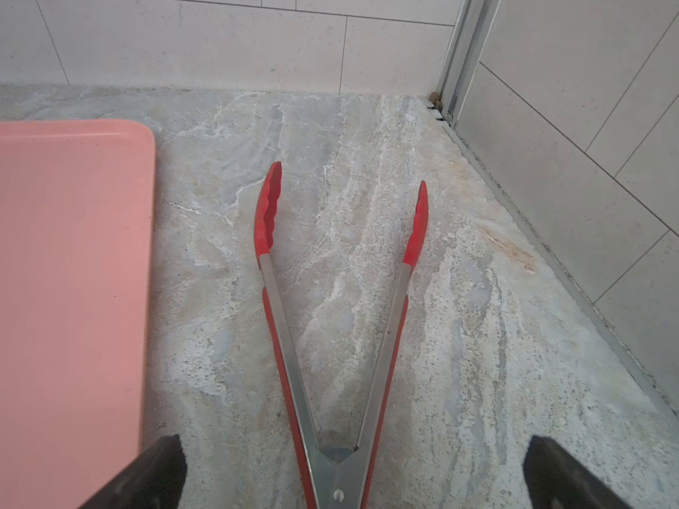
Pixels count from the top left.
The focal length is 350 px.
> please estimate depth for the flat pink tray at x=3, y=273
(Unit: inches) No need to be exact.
8
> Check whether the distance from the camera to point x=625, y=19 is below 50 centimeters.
yes
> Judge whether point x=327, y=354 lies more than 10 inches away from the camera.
no
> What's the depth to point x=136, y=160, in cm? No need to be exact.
29
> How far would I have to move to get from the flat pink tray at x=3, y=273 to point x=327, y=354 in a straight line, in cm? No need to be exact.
19
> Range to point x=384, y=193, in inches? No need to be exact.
12
